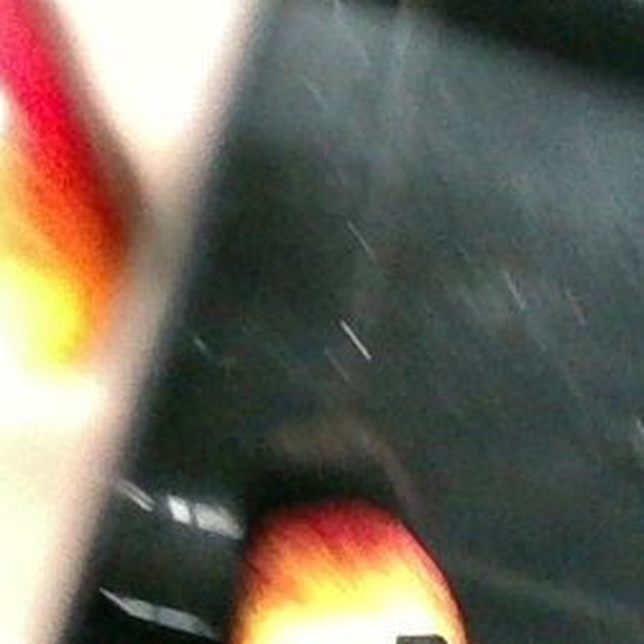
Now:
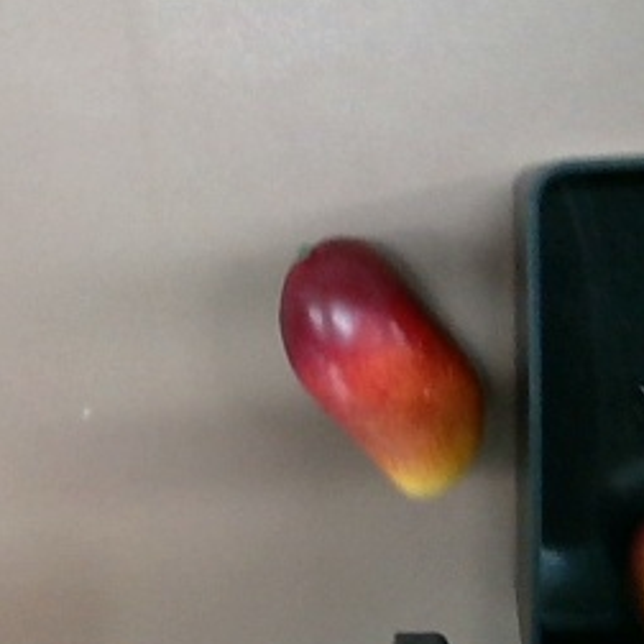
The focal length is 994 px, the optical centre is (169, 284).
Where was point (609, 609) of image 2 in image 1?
[204, 607]
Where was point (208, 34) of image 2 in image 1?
out of view
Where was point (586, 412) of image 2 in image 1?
[264, 337]
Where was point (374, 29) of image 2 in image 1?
out of view
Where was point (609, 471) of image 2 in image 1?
[267, 428]
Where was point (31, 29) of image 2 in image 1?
out of view
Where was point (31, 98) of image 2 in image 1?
out of view
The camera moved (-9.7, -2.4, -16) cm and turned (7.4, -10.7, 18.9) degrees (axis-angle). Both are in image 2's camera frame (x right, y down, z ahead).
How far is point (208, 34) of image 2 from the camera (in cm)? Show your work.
In image 1: out of view, so can't triangulate
Depth ≈ 44.8 cm
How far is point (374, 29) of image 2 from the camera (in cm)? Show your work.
In image 1: out of view, so can't triangulate
Depth ≈ 43.5 cm
